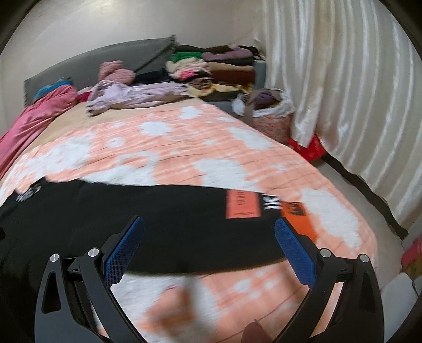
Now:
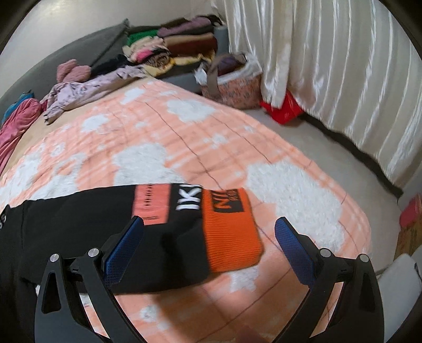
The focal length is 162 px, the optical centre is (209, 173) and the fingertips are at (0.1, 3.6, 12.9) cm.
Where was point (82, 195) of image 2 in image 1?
[168, 189]
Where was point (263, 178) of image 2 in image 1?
[311, 198]
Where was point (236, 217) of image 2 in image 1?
[300, 218]
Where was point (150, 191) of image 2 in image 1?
[241, 195]
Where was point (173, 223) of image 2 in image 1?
[264, 217]
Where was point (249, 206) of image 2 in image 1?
[306, 213]
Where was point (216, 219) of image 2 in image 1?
[290, 217]
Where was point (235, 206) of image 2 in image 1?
[299, 212]
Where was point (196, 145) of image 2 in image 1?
[266, 169]
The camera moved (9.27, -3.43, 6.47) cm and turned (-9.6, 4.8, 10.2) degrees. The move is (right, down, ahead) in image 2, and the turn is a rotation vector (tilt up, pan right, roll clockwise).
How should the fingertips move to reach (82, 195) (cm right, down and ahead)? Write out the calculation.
Same point in image 1: (168, 189)
Lens distortion: too large to triangulate
Depth ≈ 15.8 cm
Right of the camera ≈ -16.3 cm
Down from the camera ≈ 2.8 cm
Offset = (right, down, depth) - fingertips = (-16.3, 2.8, 15.8) - (0.1, 3.6, 12.9) = (-16.4, -0.8, 2.9) cm
Between the fingers? no
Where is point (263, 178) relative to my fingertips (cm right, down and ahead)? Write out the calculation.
Same point in image 1: (311, 198)
Lens distortion: too large to triangulate
Depth ≈ 19.0 cm
Right of the camera ≈ 6.5 cm
Down from the camera ≈ 0.6 cm
Offset = (right, down, depth) - fingertips = (6.5, 0.6, 19.0) - (0.1, 3.6, 12.9) = (6.4, -3.0, 6.1) cm
Between the fingers? no
